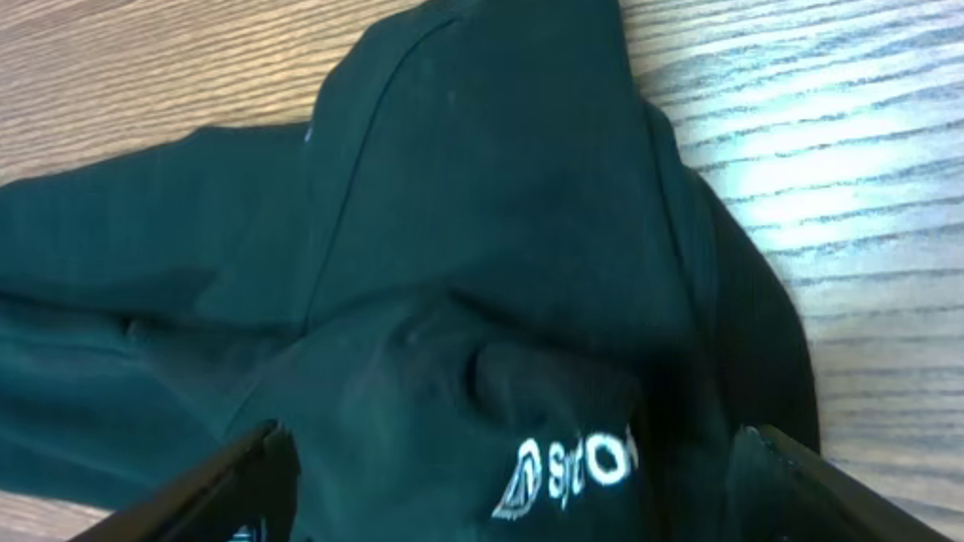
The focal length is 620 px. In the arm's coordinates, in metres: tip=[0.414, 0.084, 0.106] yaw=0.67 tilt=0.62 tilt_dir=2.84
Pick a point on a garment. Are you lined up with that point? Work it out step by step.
Garment: at (438, 273)
Going straight down, the gripper lands at: (631, 372)
Error right in the image: about -0.067 m
Error up in the image: about 0.029 m
Image right, in the arm's axes = (cos(yaw), sin(yaw)) = (cos(0.67), sin(0.67)) = (0.784, 0.621)
Image up, in the arm's axes = (-sin(yaw), cos(yaw)) = (-0.621, 0.784)
Move = error right * image right + error up * image up = -0.067 * (0.784, 0.621) + 0.029 * (-0.621, 0.784) = (-0.071, -0.019) m
New position = tip + move = (0.414, 0.084) + (-0.071, -0.019) = (0.343, 0.065) m
Distance to move = sqrt((-0.071)^2 + (-0.019)^2) = 0.073 m
Lined up (within 0.02 m)? 0.073 >= 0.02, so no
